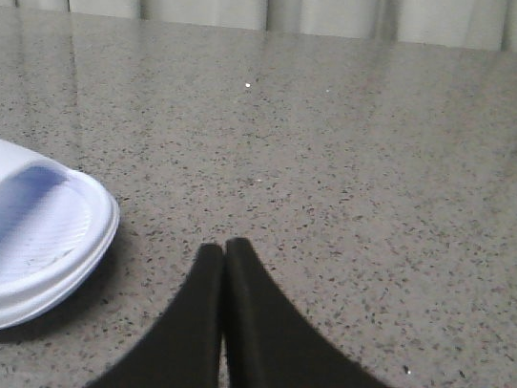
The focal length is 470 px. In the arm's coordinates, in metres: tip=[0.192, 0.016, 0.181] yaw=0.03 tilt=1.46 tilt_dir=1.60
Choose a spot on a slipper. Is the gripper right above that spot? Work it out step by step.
Slipper: at (3, 240)
Spot straight below the gripper: below the image
Error right in the image ≈ -0.091 m
Error up in the image ≈ 0.070 m
Image right, in the arm's axes = (cos(yaw), sin(yaw)) = (cos(0.03), sin(0.03)) = (1.000, 0.030)
Image up, in the arm's axes = (-sin(yaw), cos(yaw)) = (-0.030, 1.000)
Move = error right × image right + error up × image up = -0.091 × (1.000, 0.030) + 0.070 × (-0.030, 1.000) = (-0.093, 0.067) m
Goal = tip + move = (0.192, 0.016) + (-0.093, 0.067) = (0.099, 0.083) m
Distance to move = √((-0.093)² + 0.067²) = 0.115 m
Lined up (within 0.02 m)? 0.115 ≥ 0.02, so no
